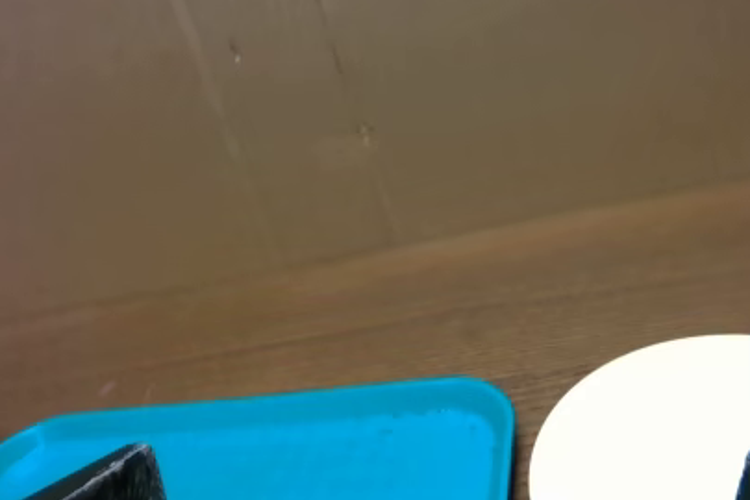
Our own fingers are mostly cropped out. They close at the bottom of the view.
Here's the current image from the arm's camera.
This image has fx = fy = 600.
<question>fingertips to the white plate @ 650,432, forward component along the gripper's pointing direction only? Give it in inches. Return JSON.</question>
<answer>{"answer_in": 7.1}</answer>
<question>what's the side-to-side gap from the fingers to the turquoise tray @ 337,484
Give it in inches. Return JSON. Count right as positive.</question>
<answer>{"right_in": -2.6}</answer>
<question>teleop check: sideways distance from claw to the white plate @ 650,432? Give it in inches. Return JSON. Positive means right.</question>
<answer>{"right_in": 4.2}</answer>
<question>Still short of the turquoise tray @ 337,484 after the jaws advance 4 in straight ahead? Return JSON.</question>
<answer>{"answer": true}</answer>
